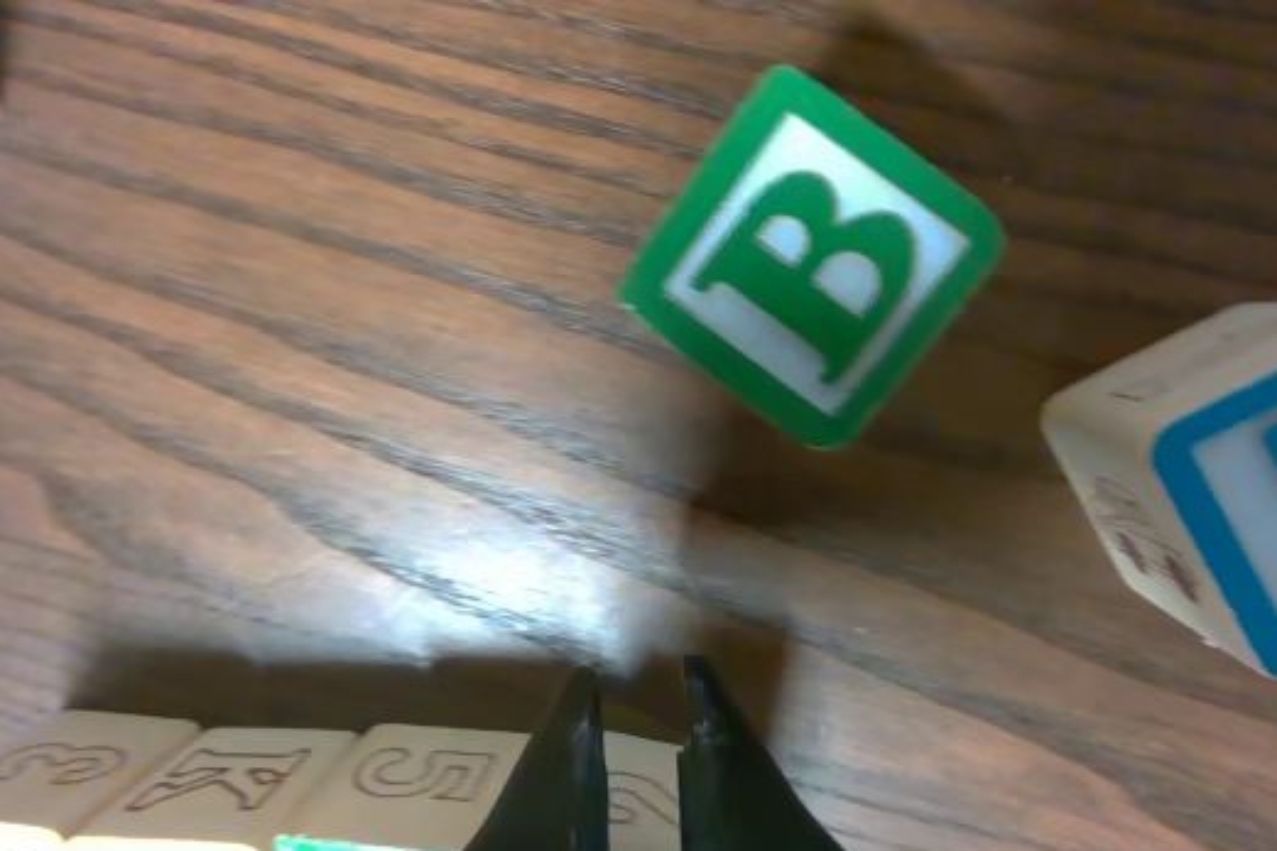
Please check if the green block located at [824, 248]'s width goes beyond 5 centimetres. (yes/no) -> No
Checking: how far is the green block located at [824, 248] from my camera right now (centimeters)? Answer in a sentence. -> The distance from the camera to the green block located at [824, 248] is 8.2 centimetres.
